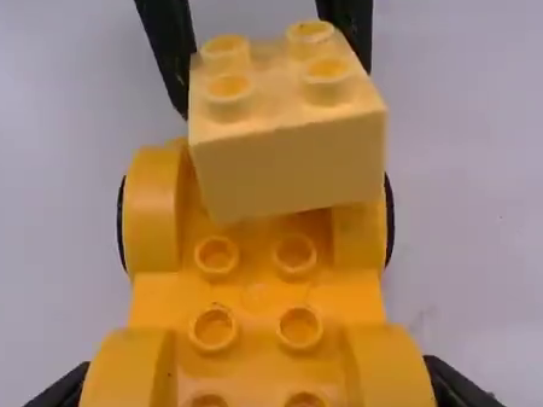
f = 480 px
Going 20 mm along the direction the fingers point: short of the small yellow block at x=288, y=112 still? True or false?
false
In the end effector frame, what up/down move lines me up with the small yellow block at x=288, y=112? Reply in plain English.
Move 53 mm up.
